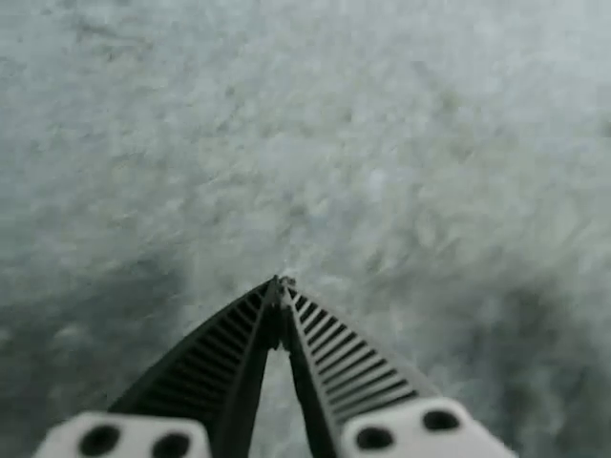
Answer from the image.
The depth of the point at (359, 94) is 26 centimetres.
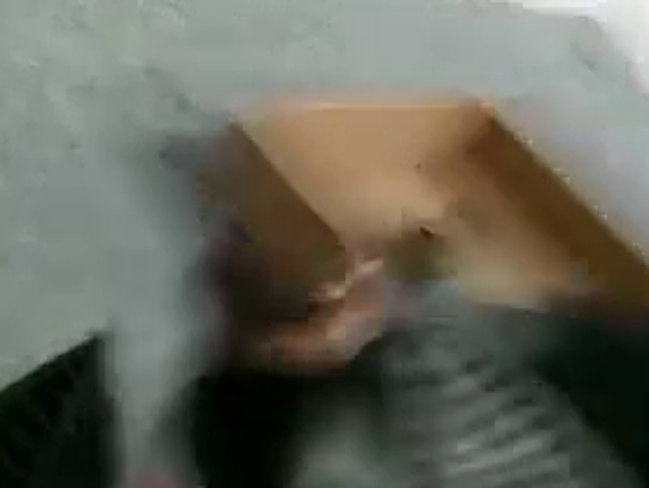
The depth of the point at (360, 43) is 49 centimetres.
